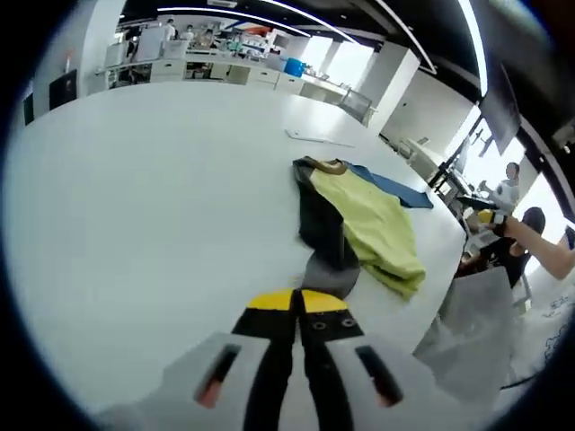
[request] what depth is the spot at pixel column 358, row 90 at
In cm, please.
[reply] 391.7 centimeters
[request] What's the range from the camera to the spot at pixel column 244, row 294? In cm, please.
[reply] 19.4 centimeters
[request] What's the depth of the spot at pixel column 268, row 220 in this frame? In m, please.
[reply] 0.281 meters
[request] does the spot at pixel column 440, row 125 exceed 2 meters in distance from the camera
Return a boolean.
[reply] true
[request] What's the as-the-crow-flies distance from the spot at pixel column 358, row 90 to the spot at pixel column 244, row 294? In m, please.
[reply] 5.143 meters
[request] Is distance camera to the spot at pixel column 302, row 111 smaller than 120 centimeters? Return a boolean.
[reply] true
